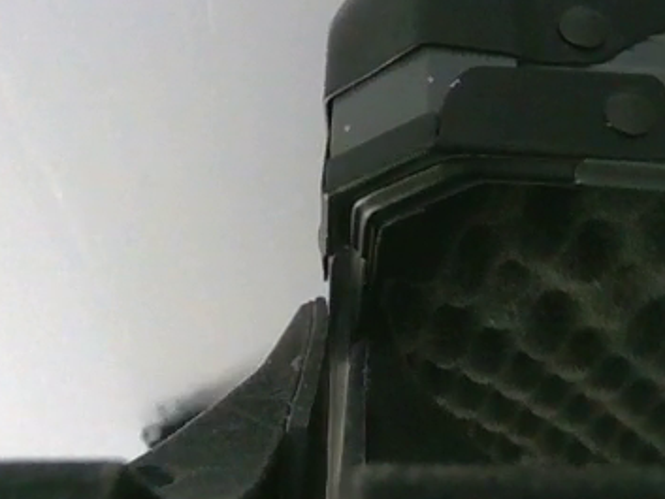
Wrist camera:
### The point at (394, 6) to the point at (264, 211), how far (centimetres)?
21.6

### Distance of the point at (477, 321) from the lens (centimetres)?
16.0

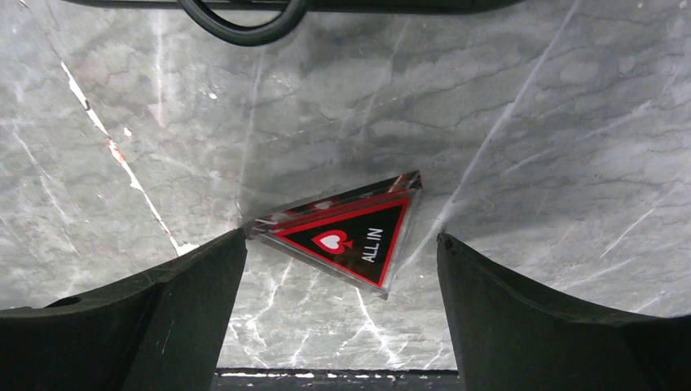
### The point at (159, 66) to the point at (370, 214), how far (centimetres)?
8.6

### Distance of the point at (551, 205) from the lens (centimetres)?
13.5

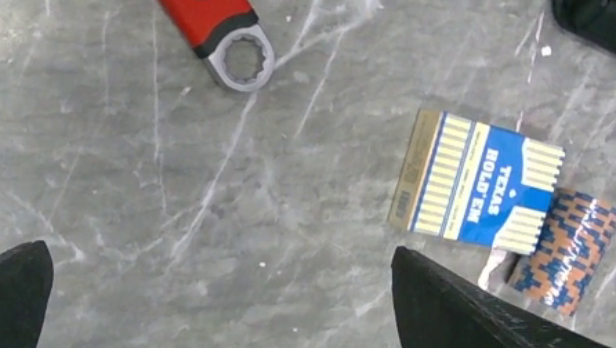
### The point at (107, 243) to the point at (583, 213), how far (centimetres)?
26.7

### Distance of the point at (583, 213) from the lens (centimetres)?
36.0

